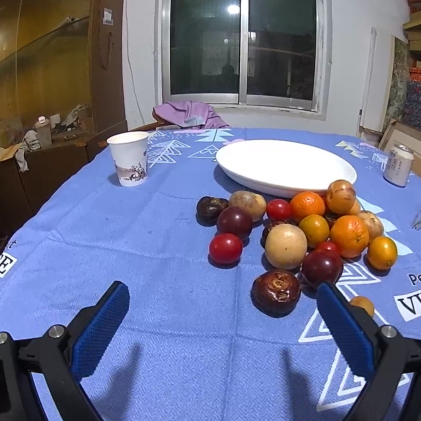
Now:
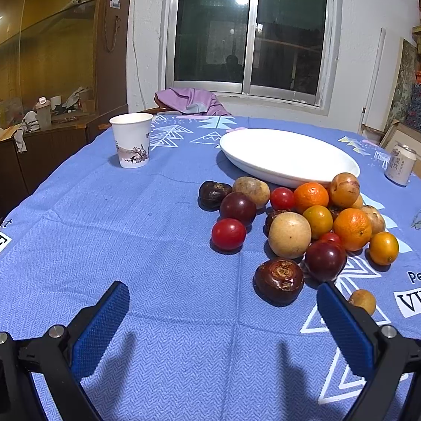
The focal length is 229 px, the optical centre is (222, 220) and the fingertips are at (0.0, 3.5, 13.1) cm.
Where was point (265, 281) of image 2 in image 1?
[262, 293]
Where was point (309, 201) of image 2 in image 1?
[305, 211]
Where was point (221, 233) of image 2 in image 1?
[218, 248]
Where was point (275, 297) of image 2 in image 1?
[272, 308]
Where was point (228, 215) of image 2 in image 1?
[225, 230]
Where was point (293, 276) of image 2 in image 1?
[289, 287]
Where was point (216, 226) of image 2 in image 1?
[213, 241]
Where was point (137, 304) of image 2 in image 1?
[139, 320]
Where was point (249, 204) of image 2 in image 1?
[245, 218]
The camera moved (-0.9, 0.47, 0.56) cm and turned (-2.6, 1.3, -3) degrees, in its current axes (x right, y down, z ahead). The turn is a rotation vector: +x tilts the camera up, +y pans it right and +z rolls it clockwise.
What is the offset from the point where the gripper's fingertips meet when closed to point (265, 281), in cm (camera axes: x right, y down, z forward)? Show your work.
In image 1: (262, 293)
Lens distortion: small
Corrected for the turn = (262, 293) rotated by (2.6, -1.3, 3) degrees = (253, 283)
Parallax in x = 253 - 265 = -12 px
Pixels from centre = 253 - 222 = 31 px
Depth = (focal length * move right - pixels from centre * move ahead) / parallax = (229 * (-0.9) - 31 * 0.56) / (-12) = (-206.1 - 17.36) / (-12) = -223.46 / (-12) = 18.6 cm
Right of the camera: about 3.6 cm
Down from the camera: about 5.2 cm
From the fingertips = (right, down, depth) - fingertips = (3.6, 5.2, 18.6) - (0.0, 3.5, 13.1) = (3.6, 1.7, 5.5) cm
Between the fingers? no
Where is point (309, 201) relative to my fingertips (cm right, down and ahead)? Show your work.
In image 1: (305, 211)
Lens distortion: small
Corrected for the turn = (305, 211) rotated by (2.6, -1.3, 3) degrees = (300, 205)
Parallax in x = 300 - 309 = -9 px, too small to triangulate
Depth: about 25.7 cm
Right of the camera: about 10.3 cm
Down from the camera: about -2.2 cm
From the fingertips = (right, down, depth) - fingertips = (10.3, -2.2, 25.7) - (0.0, 3.5, 13.1) = (10.3, -5.7, 12.6) cm
Between the fingers? no
